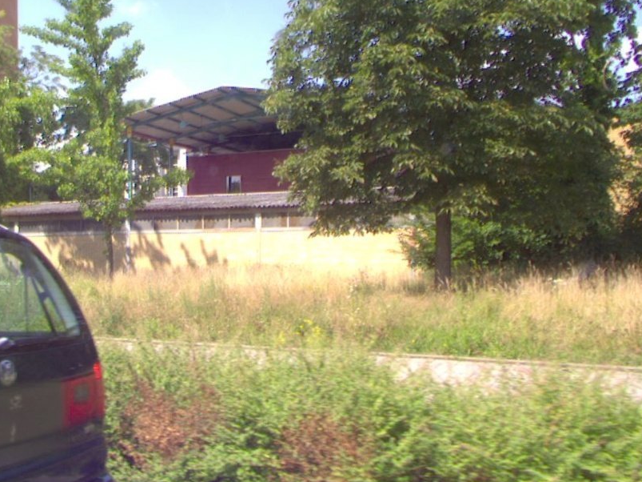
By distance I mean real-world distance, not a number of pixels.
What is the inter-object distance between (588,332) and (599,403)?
22.9ft

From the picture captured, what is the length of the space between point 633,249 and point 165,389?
62.6ft

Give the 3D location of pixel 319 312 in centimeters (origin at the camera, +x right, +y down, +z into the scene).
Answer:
(-5, 102, 1186)

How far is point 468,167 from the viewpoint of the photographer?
50.9 ft

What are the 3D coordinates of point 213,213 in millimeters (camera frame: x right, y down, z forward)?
(-3905, -969, 28331)

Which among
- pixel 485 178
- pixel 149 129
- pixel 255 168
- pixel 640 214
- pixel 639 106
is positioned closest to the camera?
pixel 485 178

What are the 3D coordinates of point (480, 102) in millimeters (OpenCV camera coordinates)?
(2961, -2560, 16277)

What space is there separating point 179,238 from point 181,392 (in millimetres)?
23879

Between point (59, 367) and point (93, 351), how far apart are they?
0.31m

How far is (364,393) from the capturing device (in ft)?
14.9

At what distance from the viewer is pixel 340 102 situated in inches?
632

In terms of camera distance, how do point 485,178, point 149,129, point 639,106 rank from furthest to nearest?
point 149,129 > point 639,106 > point 485,178

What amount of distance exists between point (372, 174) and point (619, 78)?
771cm

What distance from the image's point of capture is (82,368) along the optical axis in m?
3.31

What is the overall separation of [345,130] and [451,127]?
2.12 meters

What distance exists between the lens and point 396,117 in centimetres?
1501

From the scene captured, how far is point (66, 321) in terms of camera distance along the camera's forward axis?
343 centimetres

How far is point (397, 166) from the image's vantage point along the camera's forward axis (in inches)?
672

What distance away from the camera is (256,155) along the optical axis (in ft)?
175

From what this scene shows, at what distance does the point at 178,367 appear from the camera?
562 cm

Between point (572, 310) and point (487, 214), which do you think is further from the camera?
point (487, 214)

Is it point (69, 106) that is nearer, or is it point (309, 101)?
point (309, 101)

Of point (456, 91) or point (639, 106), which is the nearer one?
point (456, 91)
